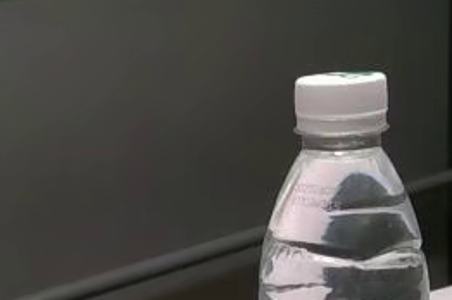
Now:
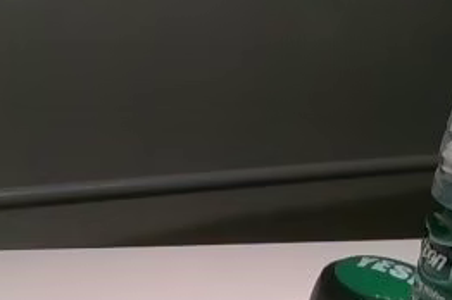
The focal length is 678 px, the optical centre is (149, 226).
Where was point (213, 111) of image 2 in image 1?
[93, 206]
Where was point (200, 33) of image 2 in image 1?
[65, 133]
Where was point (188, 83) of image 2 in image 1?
[63, 184]
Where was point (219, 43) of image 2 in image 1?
[86, 140]
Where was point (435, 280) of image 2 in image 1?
out of view
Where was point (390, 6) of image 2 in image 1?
[248, 73]
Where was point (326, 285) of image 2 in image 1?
out of view
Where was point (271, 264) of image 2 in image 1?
out of view
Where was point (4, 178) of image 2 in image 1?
out of view
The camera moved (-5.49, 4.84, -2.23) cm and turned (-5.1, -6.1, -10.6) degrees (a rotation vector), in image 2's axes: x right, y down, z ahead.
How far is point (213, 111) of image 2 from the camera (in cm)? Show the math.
In image 1: (93, 206)
Lens distortion: small
With the camera's turn undone = (93, 206) rotated by (5.1, 6.1, 10.6) degrees = (175, 142)
Shift in x = 175 - 213 = -38 px
Pixels from centre = 175 - 149 = 26 px
Depth = (focal length × move right - pixels from centre × move ahead) / shift = (678 × (-5.49) - 26 × (-2.23)) / (-38) = (-3722.22 - (-57.98)) / (-38) = -3664.24 / (-38) = 96.4 cm
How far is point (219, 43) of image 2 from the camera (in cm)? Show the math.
In image 1: (86, 140)
Lens distortion: small
With the camera's turn undone = (86, 140) rotated by (5.1, 6.1, 10.6) degrees = (180, 75)
Shift in x = 180 - 219 = -39 px
Pixels from centre = 180 - 149 = 31 px
Depth = (focal length × move right - pixels from centre × move ahead) / shift = (678 × (-5.49) - 31 × (-2.23)) / (-39) = (-3722.22 - (-69.13)) / (-39) = -3653.09 / (-39) = 93.7 cm
